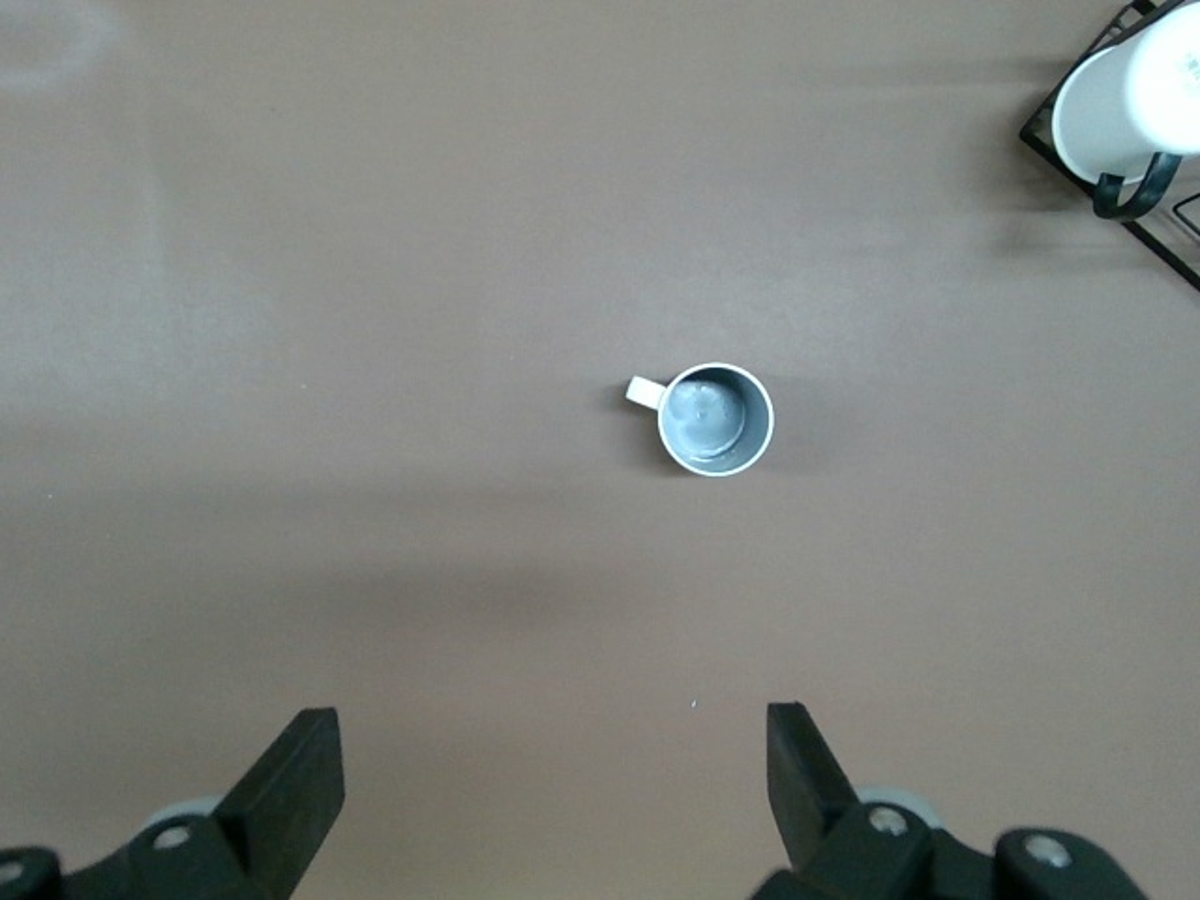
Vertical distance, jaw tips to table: 18.2in.
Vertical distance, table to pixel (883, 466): 0.0in.
